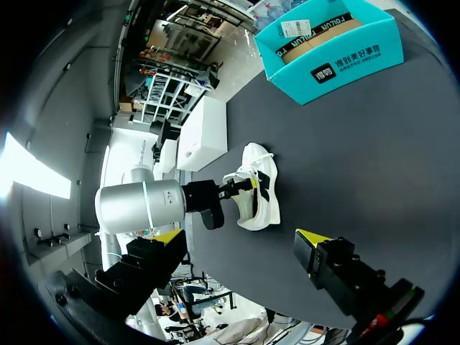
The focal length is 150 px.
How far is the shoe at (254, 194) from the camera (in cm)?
49.3
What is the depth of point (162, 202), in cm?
25.2
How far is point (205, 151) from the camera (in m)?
0.678
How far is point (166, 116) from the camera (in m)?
4.075
